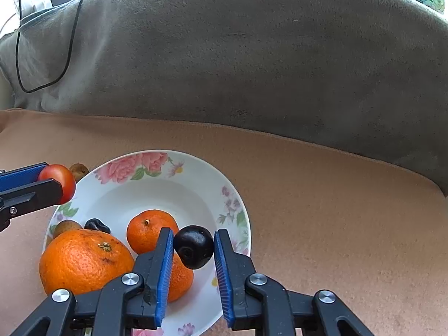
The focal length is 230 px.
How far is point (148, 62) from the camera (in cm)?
20.3
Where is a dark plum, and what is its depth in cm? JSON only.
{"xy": [194, 247], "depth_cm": 11.3}
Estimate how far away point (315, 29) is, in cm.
12.8
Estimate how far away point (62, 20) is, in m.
0.204
